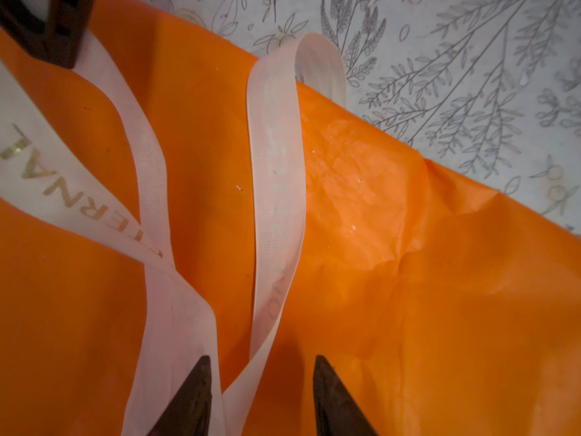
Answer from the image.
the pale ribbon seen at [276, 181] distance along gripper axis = 5.3 centimeters
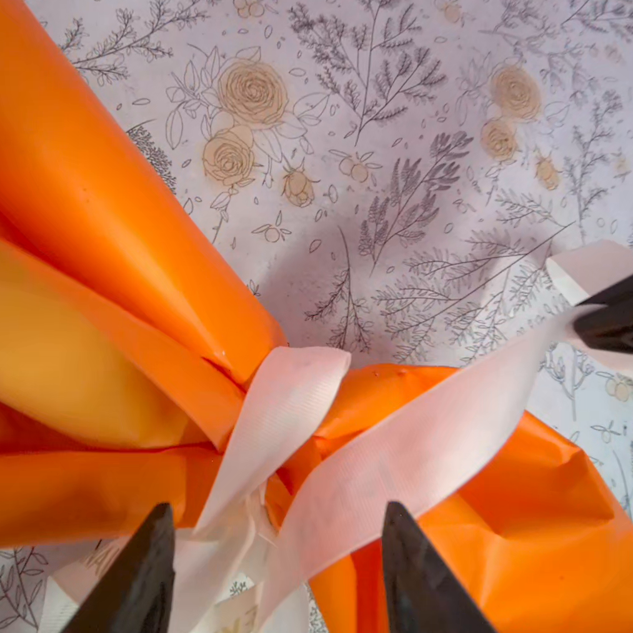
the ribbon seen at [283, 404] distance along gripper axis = 3.4 centimeters
